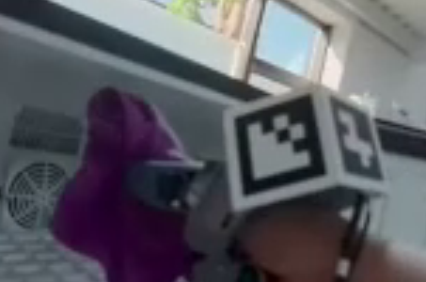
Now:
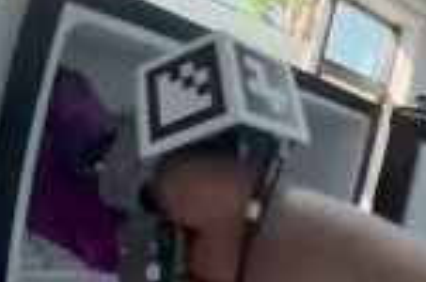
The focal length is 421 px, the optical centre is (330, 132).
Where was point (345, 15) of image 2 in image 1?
[275, 14]
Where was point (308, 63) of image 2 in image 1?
[238, 63]
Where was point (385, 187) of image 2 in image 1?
hidden
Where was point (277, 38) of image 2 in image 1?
[207, 36]
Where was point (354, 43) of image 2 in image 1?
[284, 42]
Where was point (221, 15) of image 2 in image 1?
[150, 13]
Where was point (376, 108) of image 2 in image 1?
hidden
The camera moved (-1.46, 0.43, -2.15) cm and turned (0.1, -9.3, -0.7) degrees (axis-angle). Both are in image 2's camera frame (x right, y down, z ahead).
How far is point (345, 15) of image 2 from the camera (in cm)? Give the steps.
Match in image 1: (275, 14)
Lens distortion: small
Without the rotation = (275, 14) rotated by (-0.1, 9.3, 0.7) degrees = (345, 15)
Shift in x = 345 − 345 = 0 px, too small to triangulate
Estimated depth ≈ 363.8 cm
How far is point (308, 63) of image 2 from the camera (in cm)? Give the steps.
Match in image 1: (238, 63)
Lens distortion: small
Without the rotation = (238, 63) rotated by (-0.1, 9.3, 0.7) degrees = (309, 65)
Shift in y = 65 − 63 = 2 px, too small to triangulate
Estimated depth ≈ 345.1 cm
